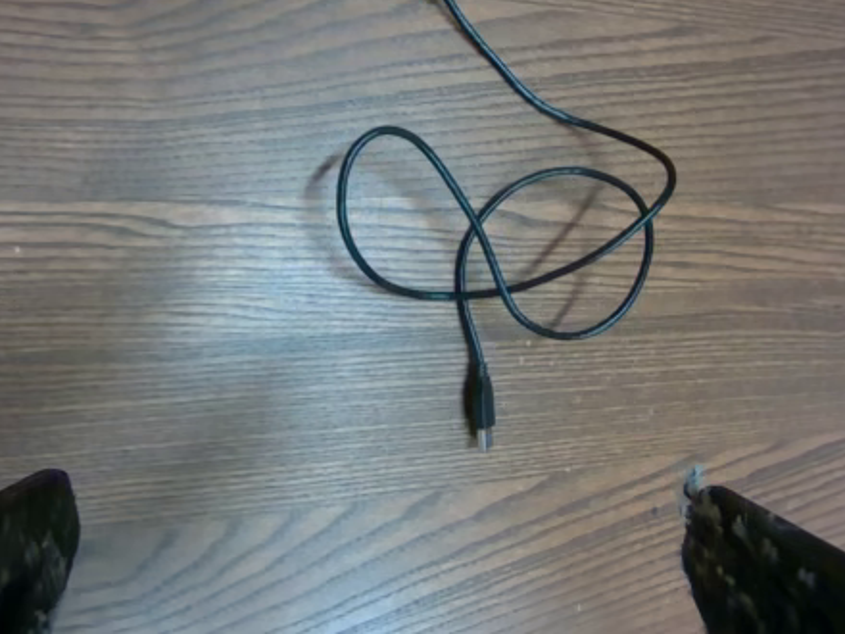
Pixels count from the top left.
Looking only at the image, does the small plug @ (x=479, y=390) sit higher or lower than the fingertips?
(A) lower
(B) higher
(B) higher
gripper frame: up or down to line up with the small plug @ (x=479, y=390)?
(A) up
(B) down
(B) down
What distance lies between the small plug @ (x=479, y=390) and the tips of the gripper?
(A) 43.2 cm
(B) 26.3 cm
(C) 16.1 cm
(B) 26.3 cm
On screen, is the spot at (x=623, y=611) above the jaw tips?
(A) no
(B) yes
(A) no
